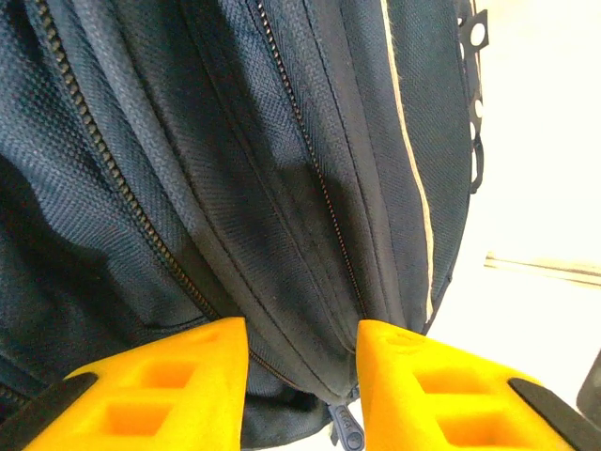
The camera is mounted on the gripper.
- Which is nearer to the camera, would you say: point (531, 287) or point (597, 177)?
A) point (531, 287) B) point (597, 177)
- B
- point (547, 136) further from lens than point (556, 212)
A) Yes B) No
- B
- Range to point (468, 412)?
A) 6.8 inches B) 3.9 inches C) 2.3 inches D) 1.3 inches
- C
